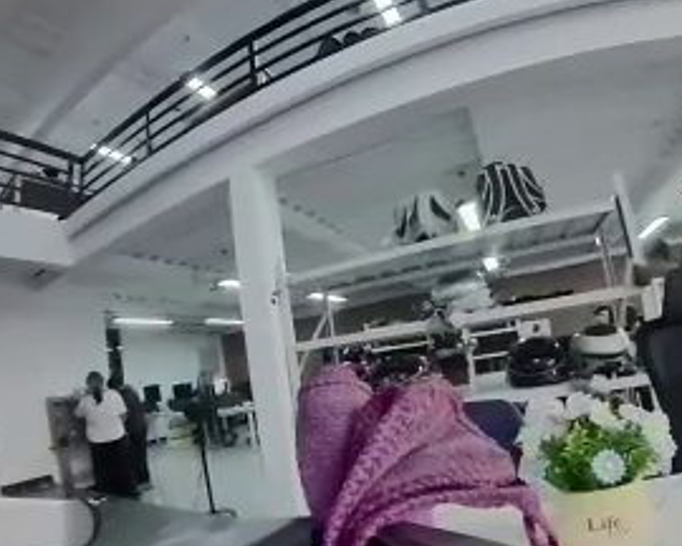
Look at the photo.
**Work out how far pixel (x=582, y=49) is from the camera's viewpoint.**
1.648 meters or so.

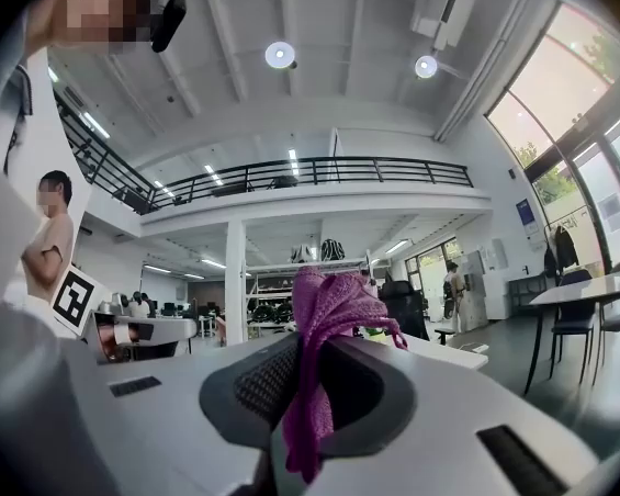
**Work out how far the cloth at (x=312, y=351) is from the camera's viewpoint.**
0.093 meters or so.

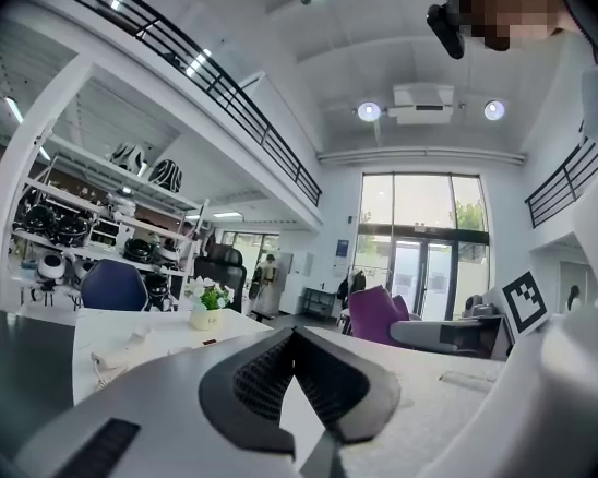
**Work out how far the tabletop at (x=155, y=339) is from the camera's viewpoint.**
0.332 meters or so.

